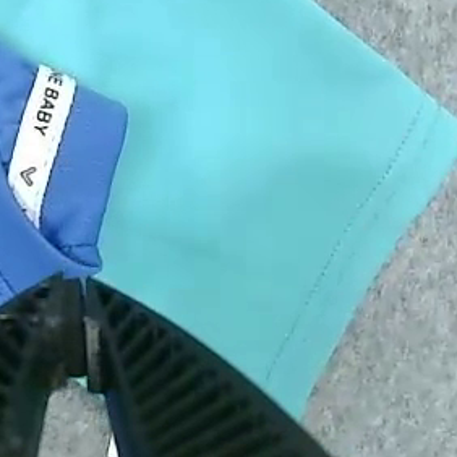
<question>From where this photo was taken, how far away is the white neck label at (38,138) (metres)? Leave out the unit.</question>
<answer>0.187</answer>
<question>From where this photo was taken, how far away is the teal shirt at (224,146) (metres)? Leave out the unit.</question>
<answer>0.237</answer>
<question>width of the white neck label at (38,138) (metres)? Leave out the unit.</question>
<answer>0.011</answer>
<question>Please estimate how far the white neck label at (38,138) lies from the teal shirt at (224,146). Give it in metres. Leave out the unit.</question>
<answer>0.073</answer>
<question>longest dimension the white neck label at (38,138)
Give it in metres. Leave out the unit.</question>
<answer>0.037</answer>
